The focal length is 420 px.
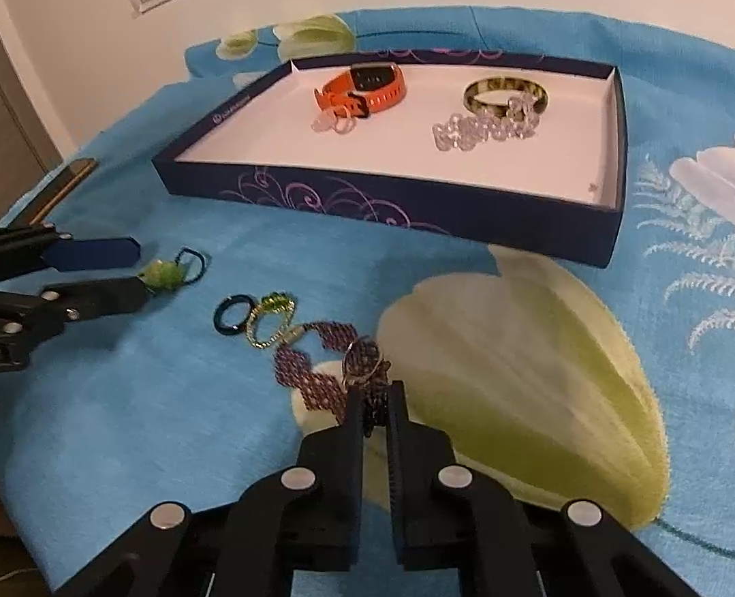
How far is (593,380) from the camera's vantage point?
0.421ft

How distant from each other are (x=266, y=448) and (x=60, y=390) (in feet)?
0.452

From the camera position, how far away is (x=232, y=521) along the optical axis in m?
0.063

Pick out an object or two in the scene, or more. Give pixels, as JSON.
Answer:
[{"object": "purple beaded bracelet", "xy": [324, 369]}]

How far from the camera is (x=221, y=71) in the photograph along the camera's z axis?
1.748 feet

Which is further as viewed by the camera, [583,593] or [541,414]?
[541,414]

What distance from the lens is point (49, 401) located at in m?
0.177

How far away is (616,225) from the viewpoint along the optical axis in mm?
140

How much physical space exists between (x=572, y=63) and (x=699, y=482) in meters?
0.281

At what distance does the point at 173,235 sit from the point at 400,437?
0.710 feet

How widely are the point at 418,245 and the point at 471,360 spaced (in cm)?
6.6

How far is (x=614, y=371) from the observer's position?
12.8 centimetres

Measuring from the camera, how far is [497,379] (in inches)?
5.48

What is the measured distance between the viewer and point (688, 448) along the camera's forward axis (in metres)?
0.101

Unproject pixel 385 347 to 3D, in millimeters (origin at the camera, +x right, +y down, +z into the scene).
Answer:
(7, 19, 159)

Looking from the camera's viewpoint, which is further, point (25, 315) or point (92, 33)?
point (92, 33)

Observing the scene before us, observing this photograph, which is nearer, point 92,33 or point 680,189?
point 680,189

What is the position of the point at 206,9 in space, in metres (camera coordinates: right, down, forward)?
(-0.245, -0.436, 0.486)
